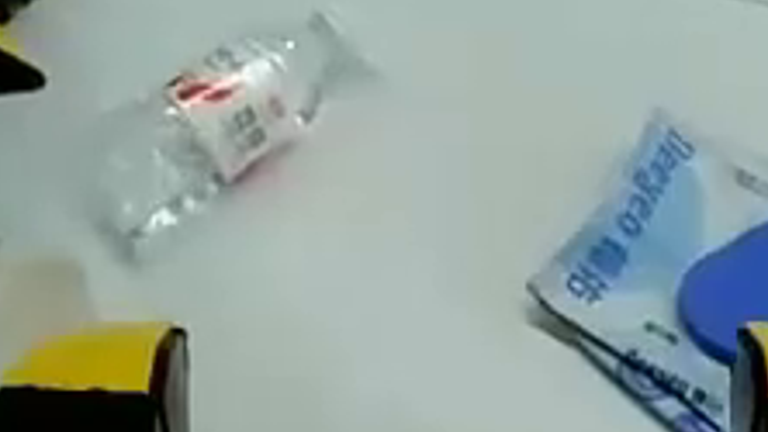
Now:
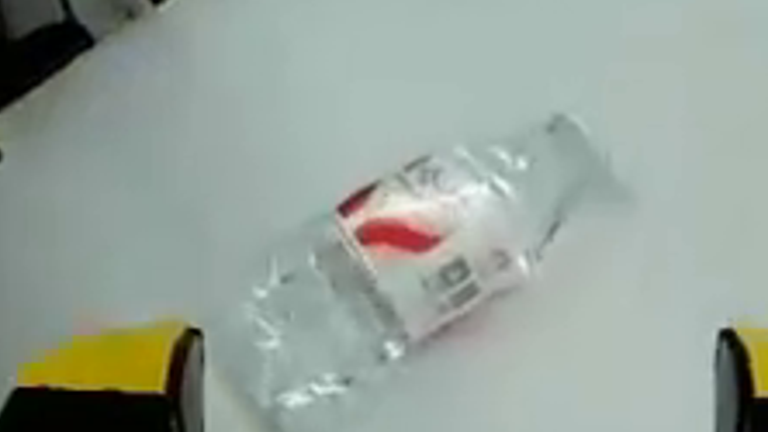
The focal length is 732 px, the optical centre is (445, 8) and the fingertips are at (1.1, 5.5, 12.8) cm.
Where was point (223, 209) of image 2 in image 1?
[82, 118]
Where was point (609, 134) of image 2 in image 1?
[363, 34]
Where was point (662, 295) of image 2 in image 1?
[416, 144]
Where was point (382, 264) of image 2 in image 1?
[195, 114]
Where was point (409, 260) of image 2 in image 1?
[212, 108]
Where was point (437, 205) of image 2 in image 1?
[232, 76]
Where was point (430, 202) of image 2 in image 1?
[227, 74]
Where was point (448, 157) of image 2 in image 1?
[239, 44]
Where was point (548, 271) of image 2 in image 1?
[321, 129]
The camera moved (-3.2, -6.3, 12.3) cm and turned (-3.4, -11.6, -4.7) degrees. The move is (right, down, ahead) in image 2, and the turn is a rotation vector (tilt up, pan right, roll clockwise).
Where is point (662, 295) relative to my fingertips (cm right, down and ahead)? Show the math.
In image 1: (416, 144)
Lens distortion: too large to triangulate
Depth by eye ≈ 25.2 cm
Right of the camera ≈ 8.2 cm
Down from the camera ≈ 10.9 cm
Offset = (right, down, depth) − fingertips = (8.2, 10.9, 25.2) − (1.1, 5.5, 12.8) = (7.1, 5.4, 12.4) cm
If I closed now, would that point be between the fingertips? no
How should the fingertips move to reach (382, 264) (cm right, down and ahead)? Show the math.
In image 1: (195, 114)
Lens distortion: small
Without the rotation = (195, 114) rotated by (3.4, 11.6, 4.7) degrees = (347, 52)
Disparity in y = 52 − 264 = -212 px
Pixels from centre = 52 − 8 = 44 px
Depth = (focal length × move down − pixels from centre × move ahead) / disparity = (732 × (-6.3) − 44 × 12.3) / (-212) = (-4611.6 − 541.2) / (-212) = -5152.8 / (-212) = 24.3 cm
Right of the camera ≈ -2.2 cm
Down from the camera ≈ 8.9 cm
Offset = (right, down, depth) − fingertips = (-2.2, 8.9, 24.3) − (1.1, 5.5, 12.8) = (-3.3, 3.4, 11.5) cm
If I closed now, would that point be between the fingertips? no
